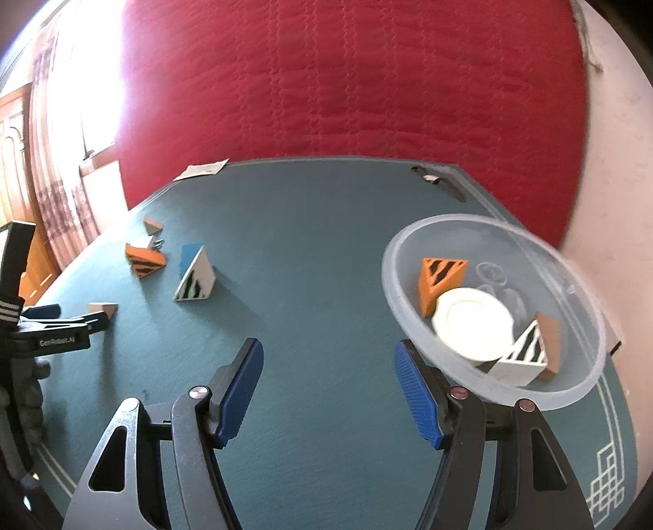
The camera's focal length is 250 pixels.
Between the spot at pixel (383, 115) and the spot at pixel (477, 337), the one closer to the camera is the spot at pixel (477, 337).
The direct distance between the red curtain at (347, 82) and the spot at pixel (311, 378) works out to 0.635 meters.
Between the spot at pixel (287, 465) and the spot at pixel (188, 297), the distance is 0.168 meters.
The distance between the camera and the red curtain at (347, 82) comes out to 0.477 meters.
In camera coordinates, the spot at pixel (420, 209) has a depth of 0.336 meters.
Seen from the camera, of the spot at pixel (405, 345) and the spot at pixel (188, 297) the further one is the spot at pixel (188, 297).
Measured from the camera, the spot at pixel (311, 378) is 0.150 meters away.
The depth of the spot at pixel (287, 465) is 0.107 meters.
